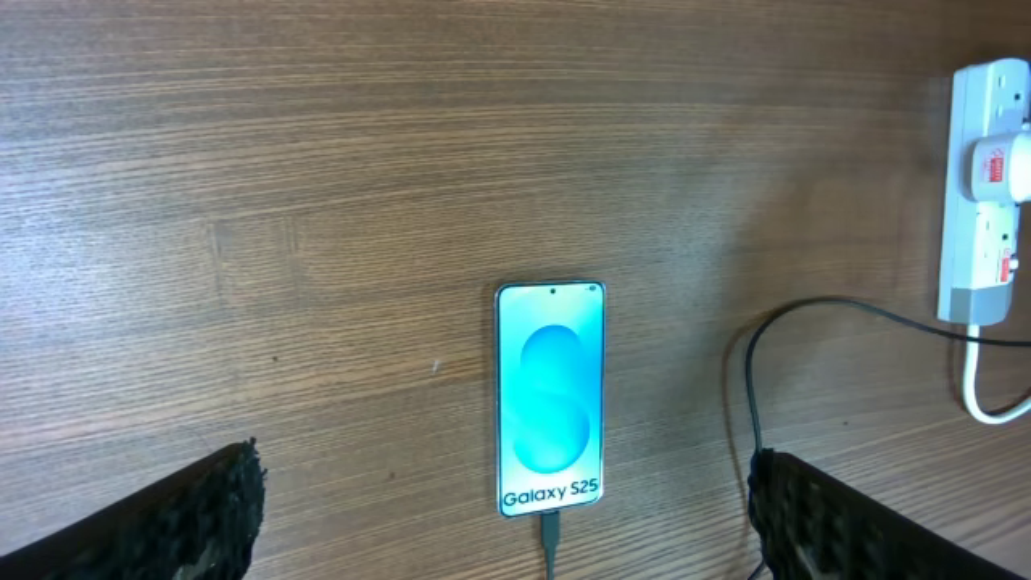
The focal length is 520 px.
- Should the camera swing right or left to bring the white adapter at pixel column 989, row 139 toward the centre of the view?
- Right.
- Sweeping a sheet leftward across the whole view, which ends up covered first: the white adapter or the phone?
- The white adapter.
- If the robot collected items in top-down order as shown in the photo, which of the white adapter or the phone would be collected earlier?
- The white adapter.
